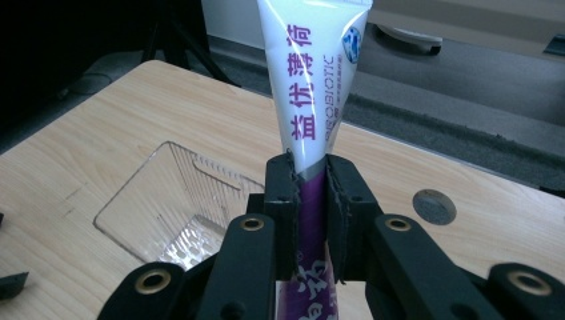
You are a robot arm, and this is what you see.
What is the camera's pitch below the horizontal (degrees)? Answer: 50
